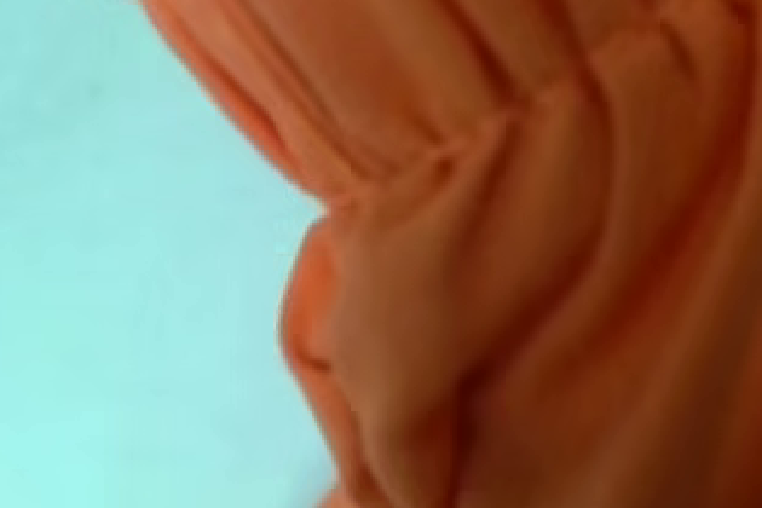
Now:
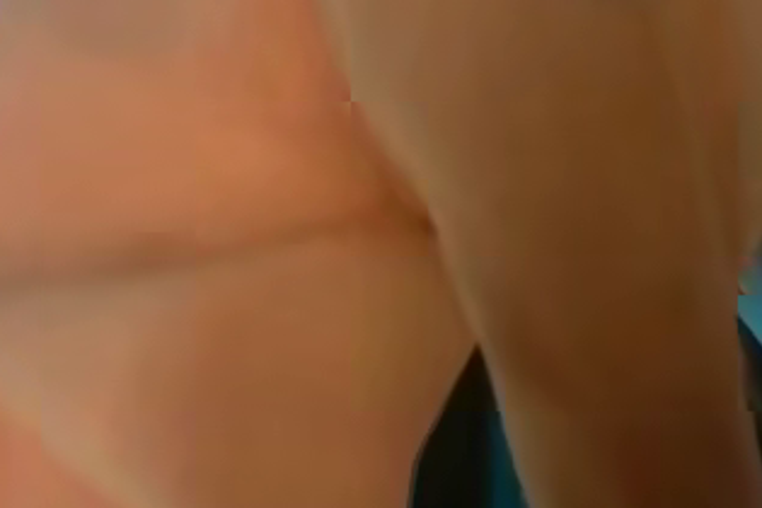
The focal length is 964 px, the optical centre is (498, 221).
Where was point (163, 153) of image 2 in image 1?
out of view
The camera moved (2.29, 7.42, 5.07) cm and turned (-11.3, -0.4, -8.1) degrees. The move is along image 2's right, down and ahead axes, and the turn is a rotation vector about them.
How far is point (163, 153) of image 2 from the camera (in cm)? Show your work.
Match in image 1: out of view, so can't triangulate
Depth ≈ 11.8 cm
